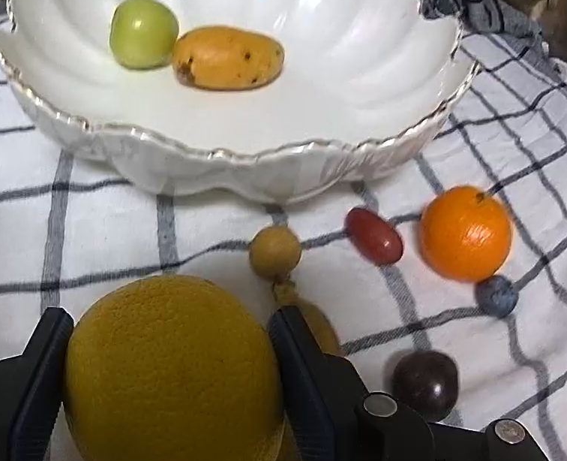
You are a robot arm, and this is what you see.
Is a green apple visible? yep
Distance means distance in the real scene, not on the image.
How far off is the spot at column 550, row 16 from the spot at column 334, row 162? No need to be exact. 44 centimeters
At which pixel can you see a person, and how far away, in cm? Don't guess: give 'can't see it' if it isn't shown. can't see it
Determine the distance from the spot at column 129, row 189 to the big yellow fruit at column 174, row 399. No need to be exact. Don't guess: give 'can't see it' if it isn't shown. 16 centimeters
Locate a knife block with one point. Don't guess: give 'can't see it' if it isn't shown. can't see it
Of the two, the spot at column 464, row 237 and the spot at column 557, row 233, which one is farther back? the spot at column 557, row 233
